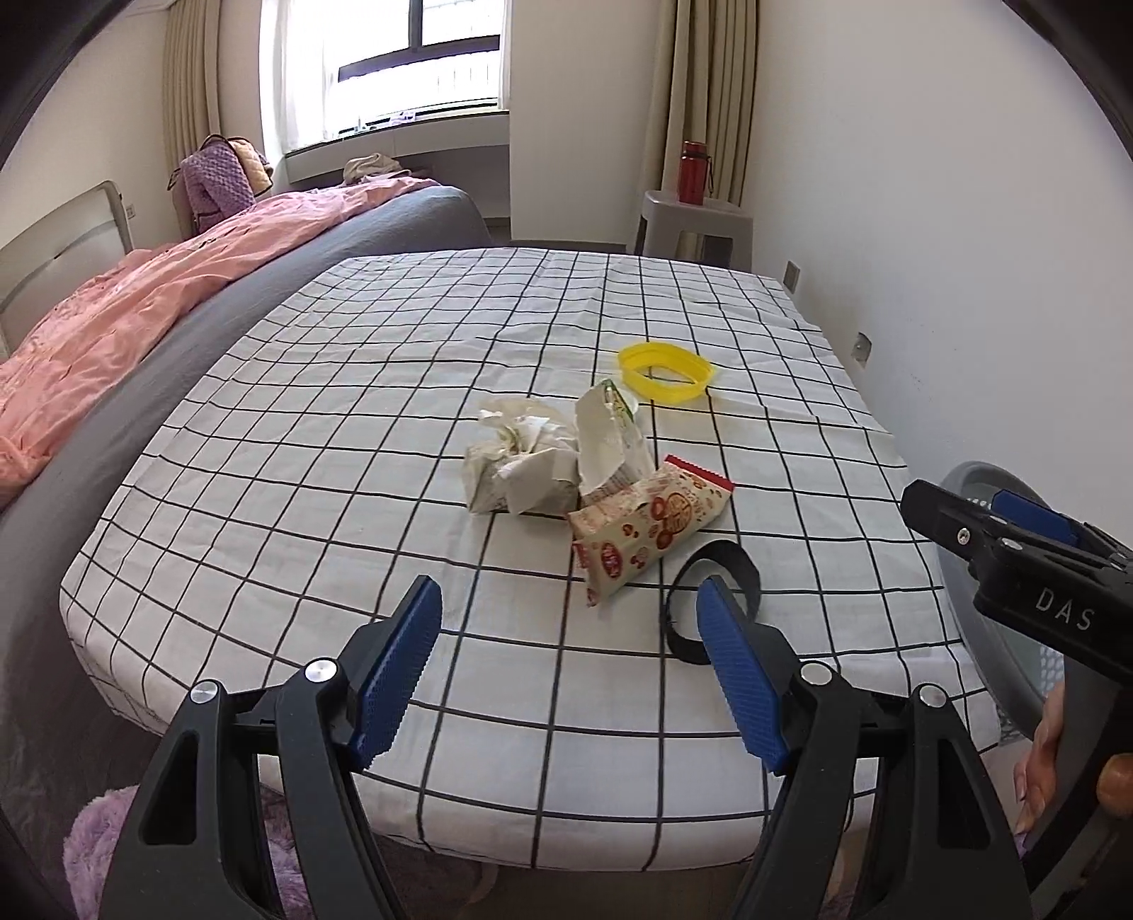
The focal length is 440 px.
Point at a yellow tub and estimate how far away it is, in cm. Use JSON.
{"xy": [664, 370], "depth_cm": 35.6}
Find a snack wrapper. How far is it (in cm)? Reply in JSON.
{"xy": [648, 528], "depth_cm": 20.5}
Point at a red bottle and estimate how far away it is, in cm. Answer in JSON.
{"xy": [692, 172], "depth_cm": 90.3}
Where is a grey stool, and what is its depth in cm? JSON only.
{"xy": [698, 220], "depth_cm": 92.2}
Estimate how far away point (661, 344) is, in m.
0.35
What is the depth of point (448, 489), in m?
0.26
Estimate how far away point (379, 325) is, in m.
0.42
